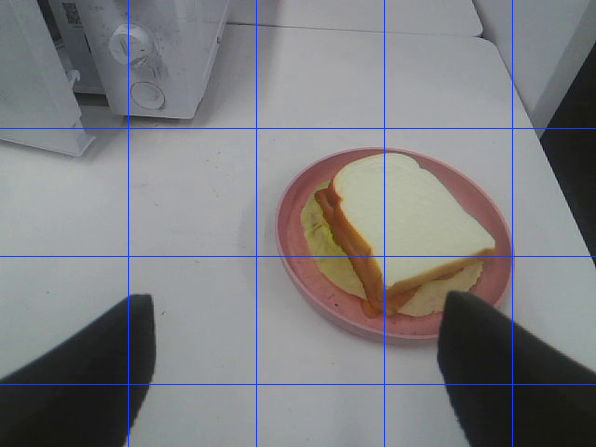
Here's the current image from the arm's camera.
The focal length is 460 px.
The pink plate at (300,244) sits 12 in from the gripper's fingertips.
